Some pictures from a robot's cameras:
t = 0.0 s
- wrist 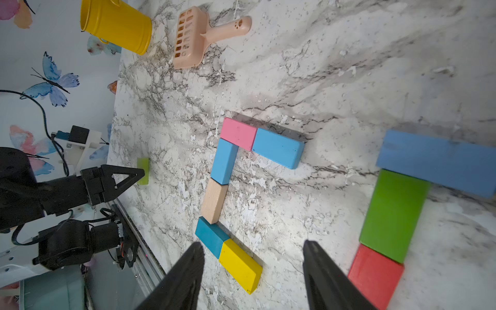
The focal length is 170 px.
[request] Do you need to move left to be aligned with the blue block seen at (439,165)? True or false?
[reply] false
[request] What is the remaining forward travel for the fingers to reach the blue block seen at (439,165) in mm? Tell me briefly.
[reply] 42 mm forward.
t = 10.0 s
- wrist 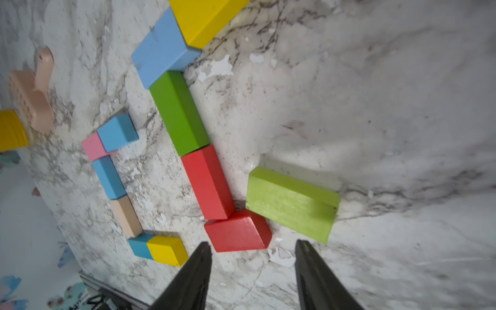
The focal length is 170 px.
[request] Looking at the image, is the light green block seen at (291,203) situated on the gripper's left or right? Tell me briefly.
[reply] Should be right.
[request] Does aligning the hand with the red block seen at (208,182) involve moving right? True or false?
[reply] false
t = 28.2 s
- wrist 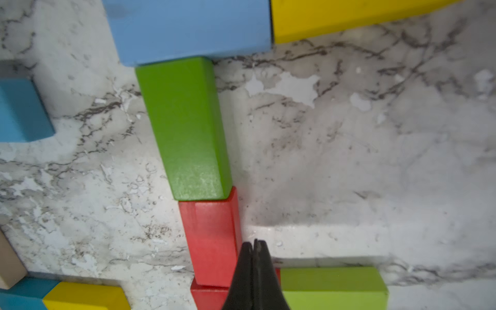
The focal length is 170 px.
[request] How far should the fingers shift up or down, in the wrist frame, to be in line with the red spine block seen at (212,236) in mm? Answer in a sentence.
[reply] The red spine block seen at (212,236) is 7 mm up.
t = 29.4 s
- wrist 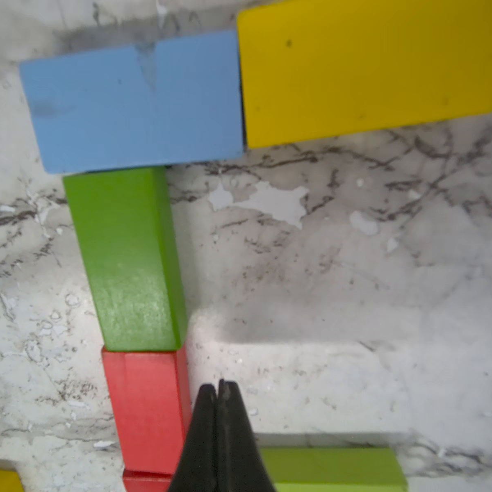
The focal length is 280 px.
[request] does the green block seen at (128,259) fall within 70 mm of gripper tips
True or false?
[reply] true
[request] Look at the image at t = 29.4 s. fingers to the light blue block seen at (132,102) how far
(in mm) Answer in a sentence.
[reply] Distance is 92 mm.
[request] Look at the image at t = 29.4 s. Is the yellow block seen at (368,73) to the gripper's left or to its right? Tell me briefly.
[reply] Right, that's it.
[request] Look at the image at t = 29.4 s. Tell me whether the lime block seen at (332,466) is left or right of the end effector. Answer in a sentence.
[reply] I'd say right.
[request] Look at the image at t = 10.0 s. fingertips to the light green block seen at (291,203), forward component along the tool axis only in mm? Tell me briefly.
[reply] 27 mm ahead.
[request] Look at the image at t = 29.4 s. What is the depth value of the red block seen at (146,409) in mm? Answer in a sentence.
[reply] It's about 110 mm away.
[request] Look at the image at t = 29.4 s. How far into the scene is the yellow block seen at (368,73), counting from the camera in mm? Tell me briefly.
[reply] Close to 66 mm.
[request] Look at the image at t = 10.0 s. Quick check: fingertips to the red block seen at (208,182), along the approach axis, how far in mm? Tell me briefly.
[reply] About 58 mm.
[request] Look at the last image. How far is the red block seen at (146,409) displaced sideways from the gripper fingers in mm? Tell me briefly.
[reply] Maybe 27 mm left.
